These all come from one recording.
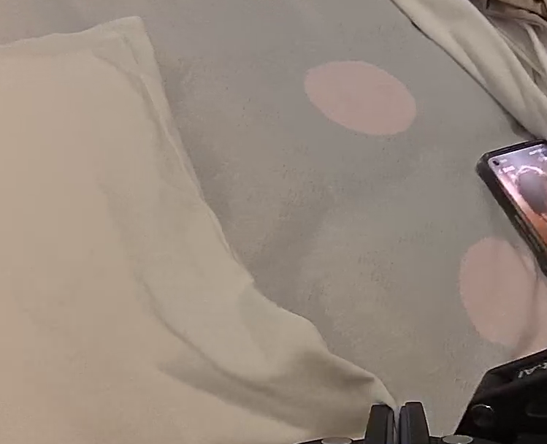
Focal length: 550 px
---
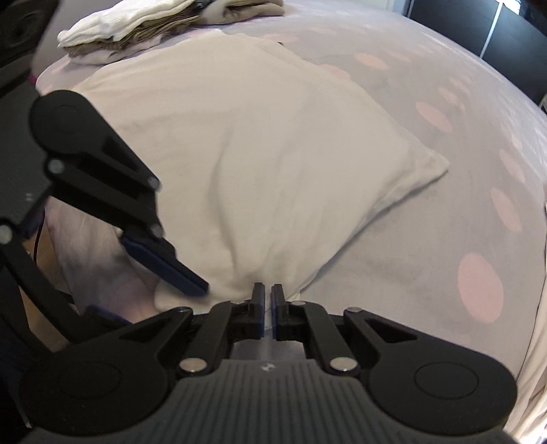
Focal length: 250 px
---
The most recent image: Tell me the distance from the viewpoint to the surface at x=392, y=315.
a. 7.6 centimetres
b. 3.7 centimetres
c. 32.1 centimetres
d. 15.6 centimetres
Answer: d
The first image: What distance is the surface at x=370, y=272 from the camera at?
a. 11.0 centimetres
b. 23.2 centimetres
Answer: b
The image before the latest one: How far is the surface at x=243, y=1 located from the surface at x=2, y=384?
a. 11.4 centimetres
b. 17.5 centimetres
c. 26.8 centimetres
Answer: c
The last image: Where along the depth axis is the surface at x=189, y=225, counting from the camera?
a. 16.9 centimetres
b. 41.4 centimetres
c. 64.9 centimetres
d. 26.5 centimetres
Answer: a
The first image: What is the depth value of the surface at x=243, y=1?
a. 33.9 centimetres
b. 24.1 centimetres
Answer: a
